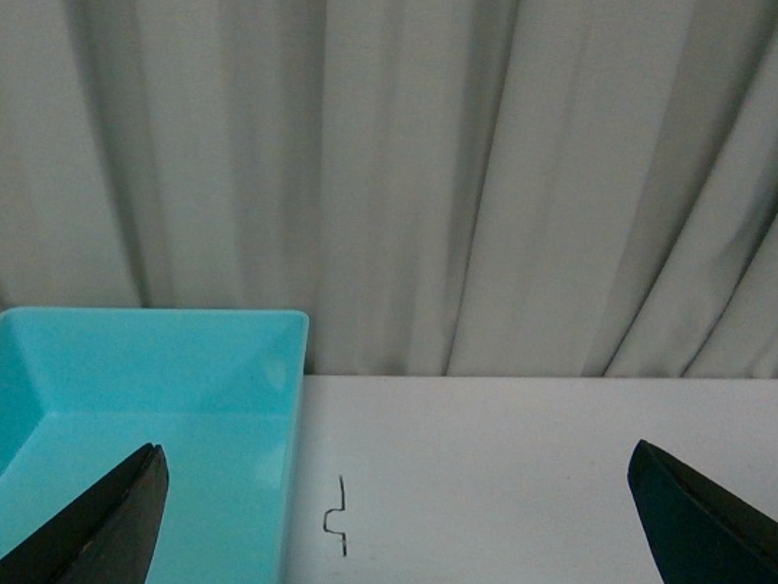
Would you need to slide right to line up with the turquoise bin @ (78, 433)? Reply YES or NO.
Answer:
NO.
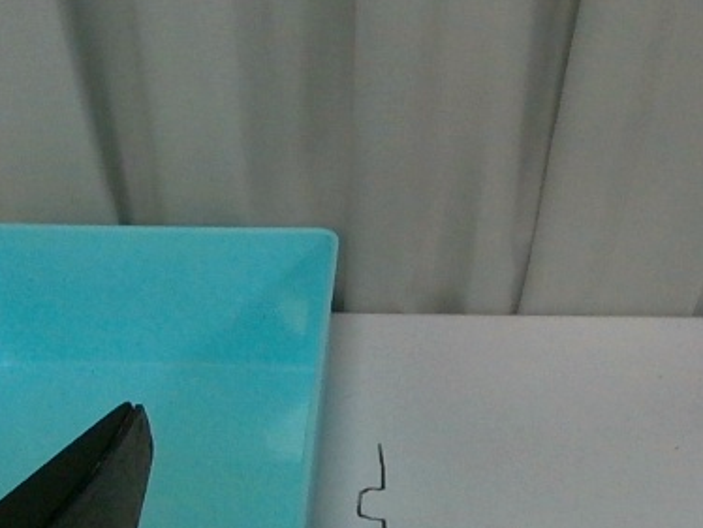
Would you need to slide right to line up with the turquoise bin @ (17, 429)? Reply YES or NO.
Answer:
NO.
